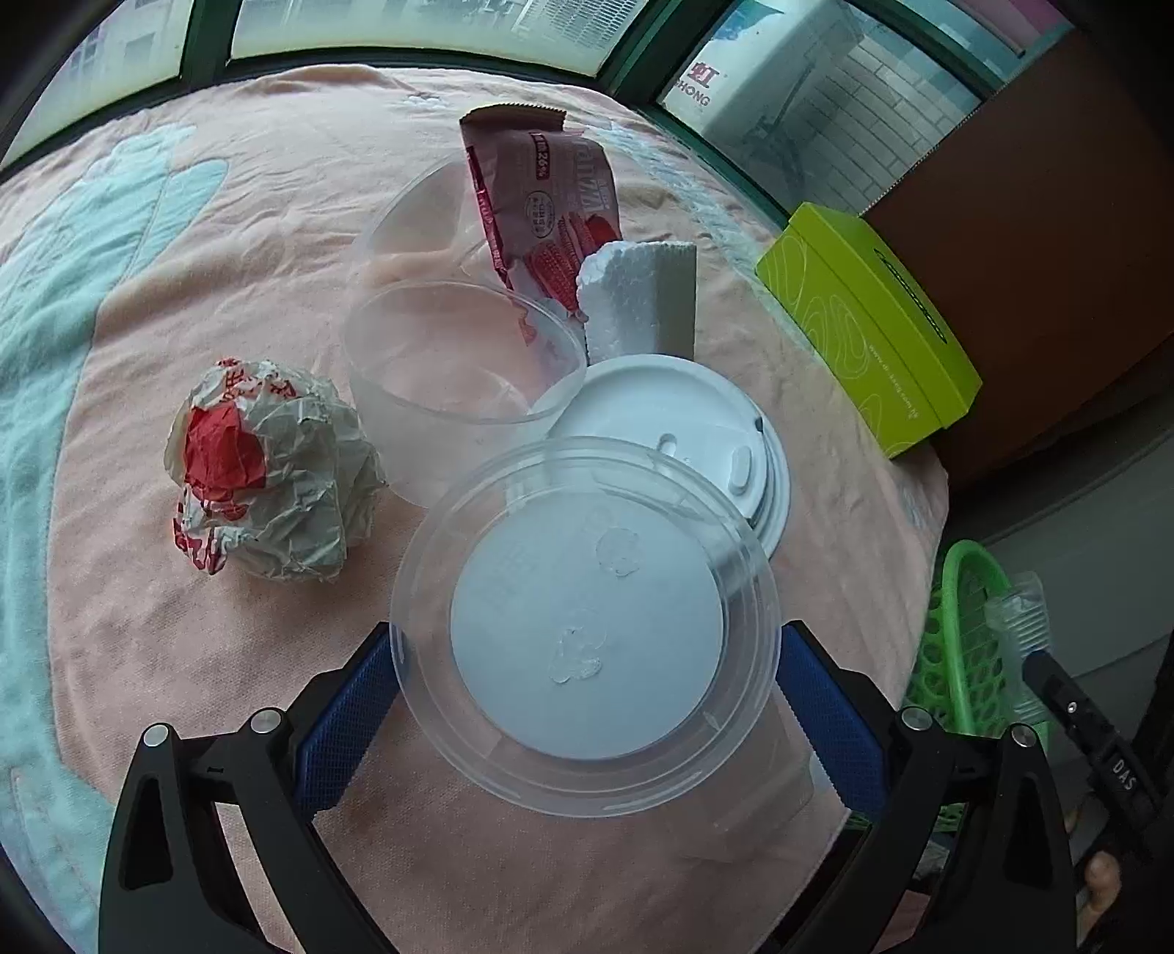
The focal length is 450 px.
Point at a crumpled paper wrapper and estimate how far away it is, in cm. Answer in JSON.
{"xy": [271, 470], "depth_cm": 7.9}
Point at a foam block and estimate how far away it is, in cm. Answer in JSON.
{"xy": [639, 294], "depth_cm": 15.5}
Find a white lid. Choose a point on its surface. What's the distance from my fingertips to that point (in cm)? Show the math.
Where the fingertips would meet: pixel (585, 616), depth: about 13.1 cm
White lid: pixel (683, 412), depth: about 13.8 cm
Ahead = object depth - fingertip depth = 13.8 - 13.1 = 0.7 cm
Right of the fingertips: about 3.1 cm
Down from the fingertips: about -6.2 cm
Straight-line distance = sqrt(ahead^2 + right^2 + down^2) = sqrt(0.7^2 + 3.1^2 + (-6.2)^2) = 7.0 cm
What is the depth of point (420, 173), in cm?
21.2
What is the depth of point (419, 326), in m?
0.165
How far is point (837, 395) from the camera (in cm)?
31.2
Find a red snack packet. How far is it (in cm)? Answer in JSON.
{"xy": [544, 199], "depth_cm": 15.0}
